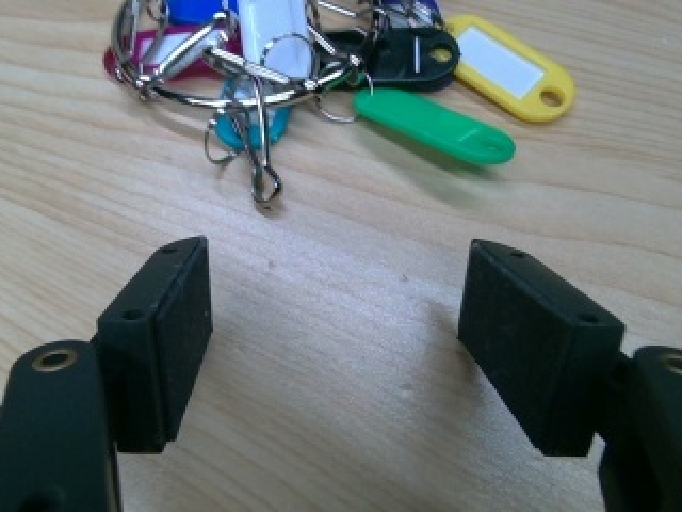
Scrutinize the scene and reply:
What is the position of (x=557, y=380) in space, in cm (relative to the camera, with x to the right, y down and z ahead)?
(3.2, 1.8, 7.1)

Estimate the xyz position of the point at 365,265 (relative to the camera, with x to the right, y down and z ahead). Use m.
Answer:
(0.006, 0.002, 0.121)

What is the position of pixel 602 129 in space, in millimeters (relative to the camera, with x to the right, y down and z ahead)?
(79, -39, 148)

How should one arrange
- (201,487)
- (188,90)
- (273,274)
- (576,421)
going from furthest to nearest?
(188,90)
(273,274)
(201,487)
(576,421)

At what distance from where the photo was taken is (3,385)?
101mm

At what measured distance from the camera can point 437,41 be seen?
14.7 cm

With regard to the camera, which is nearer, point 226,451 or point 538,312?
point 538,312

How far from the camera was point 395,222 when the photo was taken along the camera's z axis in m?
0.127

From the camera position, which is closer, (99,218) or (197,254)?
(197,254)

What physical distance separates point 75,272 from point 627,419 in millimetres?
119

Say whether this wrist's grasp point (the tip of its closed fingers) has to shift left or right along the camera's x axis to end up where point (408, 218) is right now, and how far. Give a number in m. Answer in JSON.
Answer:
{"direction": "right", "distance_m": 0.019}

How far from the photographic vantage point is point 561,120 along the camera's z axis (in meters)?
0.148

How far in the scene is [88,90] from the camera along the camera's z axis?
14.1 cm

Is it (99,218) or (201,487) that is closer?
(201,487)

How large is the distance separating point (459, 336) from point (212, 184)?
0.077m

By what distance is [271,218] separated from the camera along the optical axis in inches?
4.92

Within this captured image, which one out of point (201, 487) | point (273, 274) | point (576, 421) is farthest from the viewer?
point (273, 274)

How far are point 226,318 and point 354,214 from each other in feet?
0.145

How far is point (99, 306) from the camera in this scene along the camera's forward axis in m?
0.110

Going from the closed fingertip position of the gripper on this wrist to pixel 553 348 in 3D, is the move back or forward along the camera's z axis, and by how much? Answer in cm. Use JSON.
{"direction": "back", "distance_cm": 4.1}

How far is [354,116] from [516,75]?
0.170 ft

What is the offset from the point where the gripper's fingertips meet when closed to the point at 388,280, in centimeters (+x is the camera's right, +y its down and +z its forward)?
(1.3, 0.0, 0.7)

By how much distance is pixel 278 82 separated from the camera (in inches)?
5.12

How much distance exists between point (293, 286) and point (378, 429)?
3.9cm

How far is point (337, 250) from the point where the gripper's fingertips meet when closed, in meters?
0.013

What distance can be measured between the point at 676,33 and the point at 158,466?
0.210 m

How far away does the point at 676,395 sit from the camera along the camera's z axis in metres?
0.060
